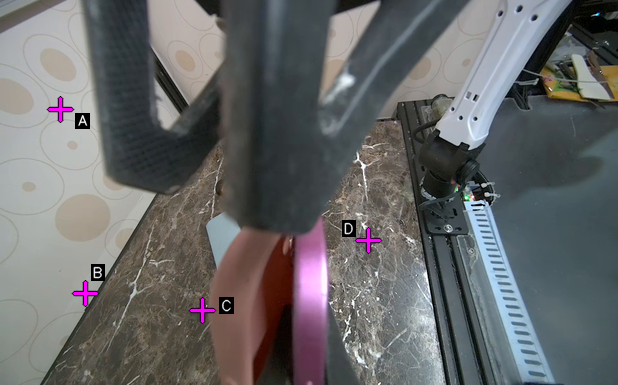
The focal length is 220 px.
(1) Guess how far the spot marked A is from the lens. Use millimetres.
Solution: 472
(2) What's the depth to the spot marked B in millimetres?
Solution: 508
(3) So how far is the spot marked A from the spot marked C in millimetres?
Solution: 513
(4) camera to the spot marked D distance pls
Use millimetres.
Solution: 442
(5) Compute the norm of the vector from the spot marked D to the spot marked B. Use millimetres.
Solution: 665
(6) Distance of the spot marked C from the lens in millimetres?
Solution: 430
